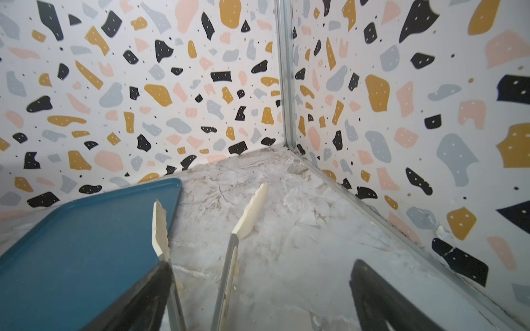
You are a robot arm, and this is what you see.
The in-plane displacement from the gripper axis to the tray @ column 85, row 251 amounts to 271 mm left and 158 mm down.
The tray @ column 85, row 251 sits 344 mm from the gripper's fingertips.
